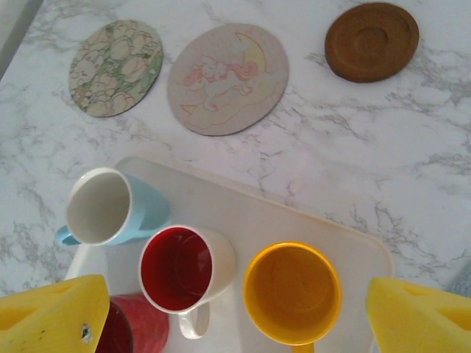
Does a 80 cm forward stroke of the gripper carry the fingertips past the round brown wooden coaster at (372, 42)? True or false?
True.
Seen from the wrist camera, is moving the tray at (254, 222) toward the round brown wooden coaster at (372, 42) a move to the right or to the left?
Right.
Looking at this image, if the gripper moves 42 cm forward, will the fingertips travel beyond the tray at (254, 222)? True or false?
True.
